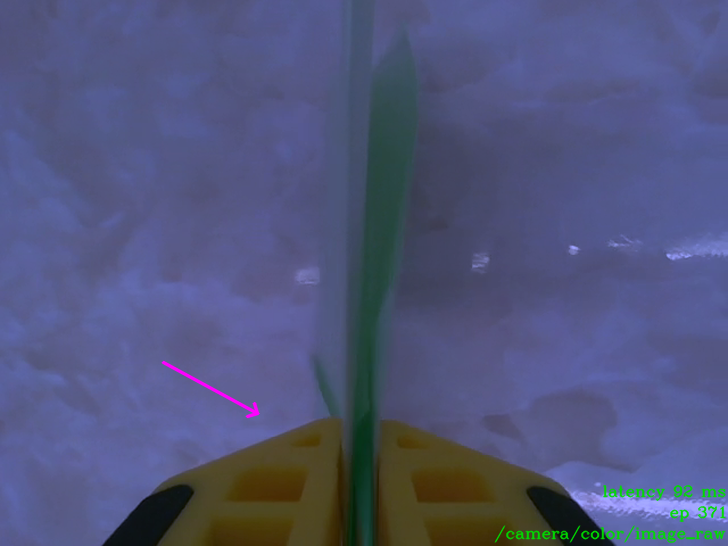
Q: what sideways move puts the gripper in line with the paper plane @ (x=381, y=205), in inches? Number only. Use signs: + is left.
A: -0.3
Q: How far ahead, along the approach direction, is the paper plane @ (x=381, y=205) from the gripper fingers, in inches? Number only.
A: 3.1
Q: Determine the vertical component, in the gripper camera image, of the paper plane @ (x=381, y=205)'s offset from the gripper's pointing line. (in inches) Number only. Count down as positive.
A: -1.0
